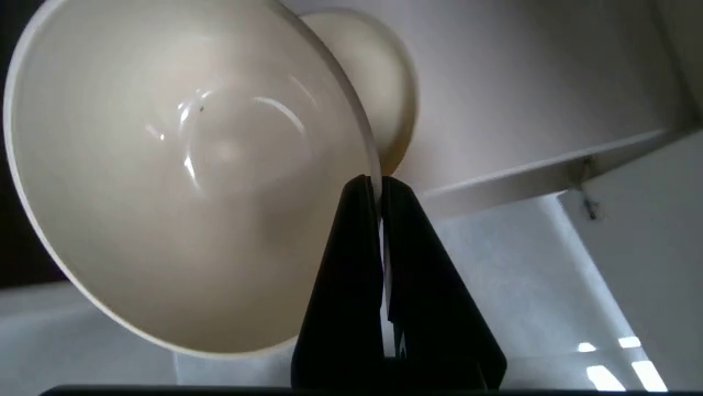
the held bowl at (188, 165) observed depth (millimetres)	181
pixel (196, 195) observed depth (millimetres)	183
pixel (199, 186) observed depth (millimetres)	183
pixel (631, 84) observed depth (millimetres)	204
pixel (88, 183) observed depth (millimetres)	157
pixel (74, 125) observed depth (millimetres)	148
